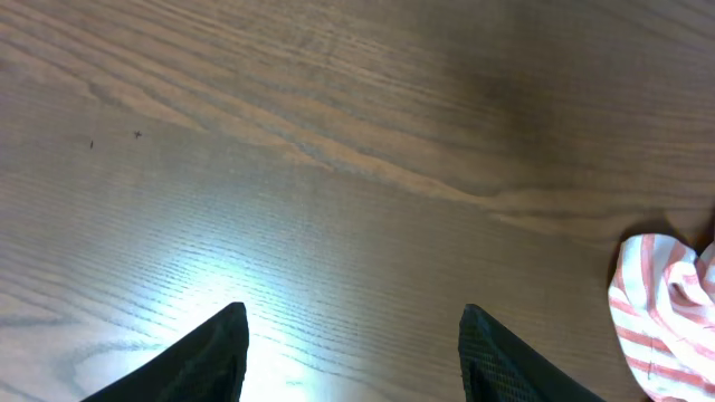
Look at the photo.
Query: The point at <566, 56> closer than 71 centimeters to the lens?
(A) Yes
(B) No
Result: A
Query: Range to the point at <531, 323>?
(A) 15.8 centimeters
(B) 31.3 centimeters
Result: B
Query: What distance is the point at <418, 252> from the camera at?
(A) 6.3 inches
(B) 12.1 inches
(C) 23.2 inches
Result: B
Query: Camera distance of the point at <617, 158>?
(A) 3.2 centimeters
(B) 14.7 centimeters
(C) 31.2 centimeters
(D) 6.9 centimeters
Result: C
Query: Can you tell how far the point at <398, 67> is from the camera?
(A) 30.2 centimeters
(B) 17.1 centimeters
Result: A
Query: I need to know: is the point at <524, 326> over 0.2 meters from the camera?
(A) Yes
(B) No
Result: A
